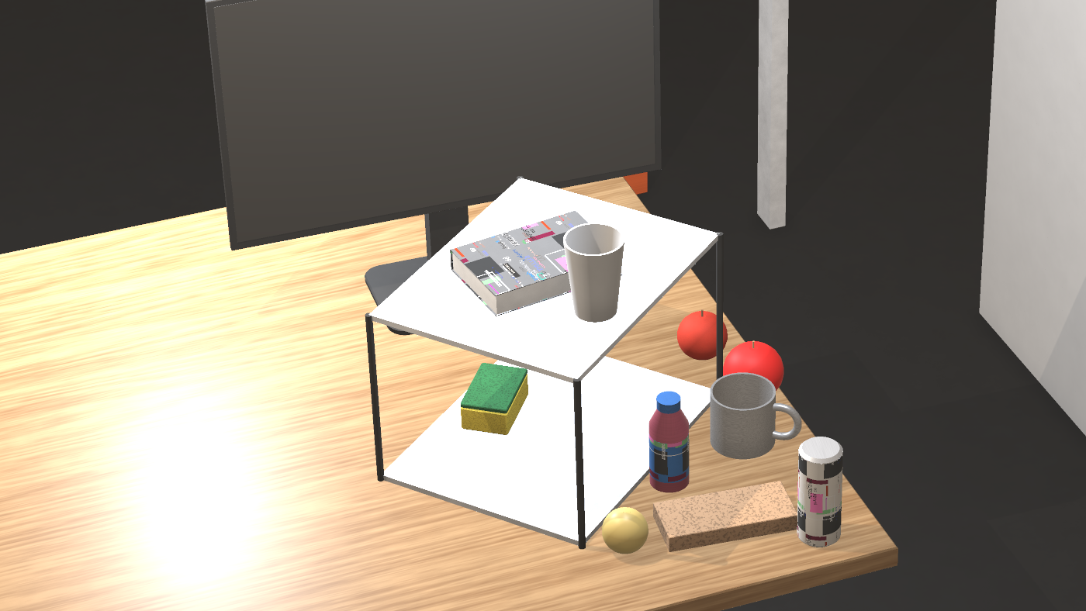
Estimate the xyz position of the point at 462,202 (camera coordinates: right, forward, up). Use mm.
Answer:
(-108, 4224, 139)

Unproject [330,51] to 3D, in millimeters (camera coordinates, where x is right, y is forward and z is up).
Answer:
(-274, 4038, 328)

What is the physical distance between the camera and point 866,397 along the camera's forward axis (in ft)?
18.02

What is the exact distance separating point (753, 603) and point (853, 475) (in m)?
0.38

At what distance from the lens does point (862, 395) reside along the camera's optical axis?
5.50m

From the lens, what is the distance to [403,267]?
433.7 cm

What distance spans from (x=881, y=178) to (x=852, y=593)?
4.210 feet

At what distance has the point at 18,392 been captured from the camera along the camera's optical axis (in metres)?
4.13

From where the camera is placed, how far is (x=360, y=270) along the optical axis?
4.35 m

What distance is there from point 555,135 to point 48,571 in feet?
3.02

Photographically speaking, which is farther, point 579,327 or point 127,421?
point 127,421

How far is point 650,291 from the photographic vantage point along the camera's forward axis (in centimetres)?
383.2

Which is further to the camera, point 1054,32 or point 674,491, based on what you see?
point 1054,32

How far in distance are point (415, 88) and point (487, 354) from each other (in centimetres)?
51.4

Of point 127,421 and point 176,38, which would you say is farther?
point 176,38

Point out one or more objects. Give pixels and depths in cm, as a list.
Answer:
- sponge (494, 398): 400.2 cm
- bottle (669, 444): 386.4 cm

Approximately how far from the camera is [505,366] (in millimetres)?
4062

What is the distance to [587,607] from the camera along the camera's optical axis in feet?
12.22
